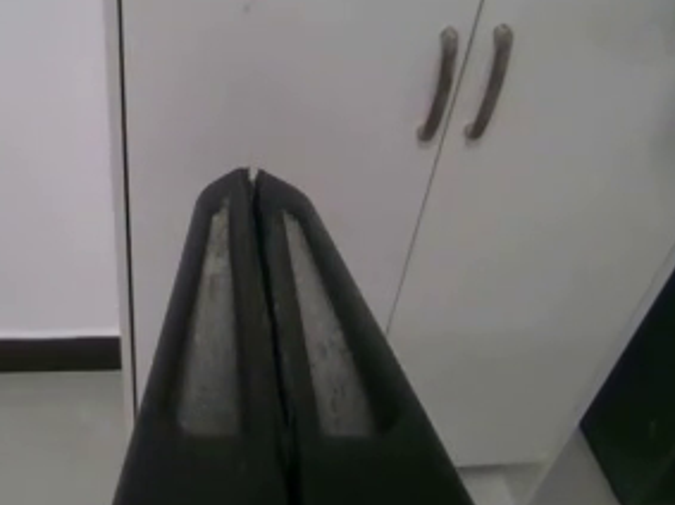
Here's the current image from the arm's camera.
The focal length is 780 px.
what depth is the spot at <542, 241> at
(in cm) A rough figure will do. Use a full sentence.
From the viewpoint of this photo, the spot at <542, 241> is 84 centimeters away.

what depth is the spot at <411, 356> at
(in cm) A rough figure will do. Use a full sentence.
From the viewpoint of this photo, the spot at <411, 356> is 95 centimeters away.

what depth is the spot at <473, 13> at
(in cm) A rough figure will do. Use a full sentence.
From the viewpoint of this photo, the spot at <473, 13> is 64 centimeters away.

